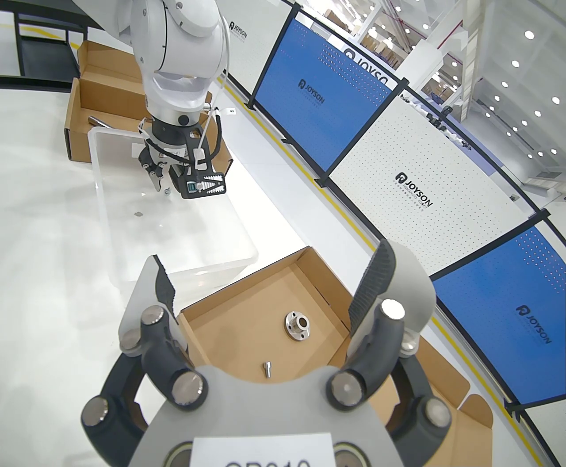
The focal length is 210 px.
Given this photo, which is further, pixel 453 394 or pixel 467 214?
pixel 467 214

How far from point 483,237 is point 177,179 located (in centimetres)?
144.2

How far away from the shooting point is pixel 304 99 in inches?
53.64

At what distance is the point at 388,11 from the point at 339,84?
10.727 feet

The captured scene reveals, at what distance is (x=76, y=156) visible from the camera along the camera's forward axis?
1.225ft

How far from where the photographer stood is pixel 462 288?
1365mm

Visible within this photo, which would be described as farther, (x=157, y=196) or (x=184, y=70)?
(x=157, y=196)

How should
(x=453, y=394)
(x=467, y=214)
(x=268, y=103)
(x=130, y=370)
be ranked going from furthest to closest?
(x=268, y=103) > (x=467, y=214) > (x=453, y=394) > (x=130, y=370)

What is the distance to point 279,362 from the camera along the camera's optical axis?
333mm

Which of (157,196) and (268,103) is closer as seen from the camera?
(157,196)

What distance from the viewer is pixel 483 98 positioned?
3.627 m

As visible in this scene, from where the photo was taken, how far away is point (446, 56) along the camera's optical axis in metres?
2.918

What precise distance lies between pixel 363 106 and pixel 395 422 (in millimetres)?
1422

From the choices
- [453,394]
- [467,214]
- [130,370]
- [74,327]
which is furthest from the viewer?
[467,214]

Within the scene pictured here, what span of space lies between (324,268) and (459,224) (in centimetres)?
108.9

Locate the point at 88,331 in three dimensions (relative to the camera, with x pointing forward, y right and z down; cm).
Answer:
(23.9, -22.4, 12.2)

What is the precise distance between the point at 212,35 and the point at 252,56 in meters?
1.691

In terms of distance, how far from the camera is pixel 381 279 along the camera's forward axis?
0.084m

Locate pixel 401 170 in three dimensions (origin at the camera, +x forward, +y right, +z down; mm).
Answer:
(1164, 689, -320)

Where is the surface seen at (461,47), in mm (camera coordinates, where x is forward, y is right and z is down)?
(2612, 2534, -2496)

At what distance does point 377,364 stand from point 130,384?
0.266ft

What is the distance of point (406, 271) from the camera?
3.14 inches

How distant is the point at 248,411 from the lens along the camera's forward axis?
0.052m
